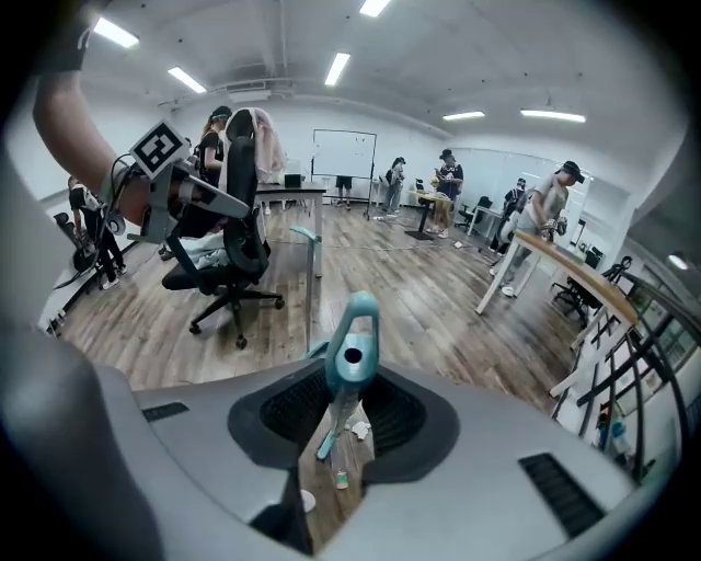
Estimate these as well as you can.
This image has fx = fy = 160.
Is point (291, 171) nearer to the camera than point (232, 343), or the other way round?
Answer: point (232, 343)
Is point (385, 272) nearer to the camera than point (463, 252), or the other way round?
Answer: point (385, 272)
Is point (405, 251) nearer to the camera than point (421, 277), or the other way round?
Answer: point (421, 277)
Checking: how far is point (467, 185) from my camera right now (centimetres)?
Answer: 397 cm
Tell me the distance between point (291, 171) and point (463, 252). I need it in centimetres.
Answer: 271 cm
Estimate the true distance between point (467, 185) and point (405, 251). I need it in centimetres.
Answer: 412 cm
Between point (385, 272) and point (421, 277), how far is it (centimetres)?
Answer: 39 cm
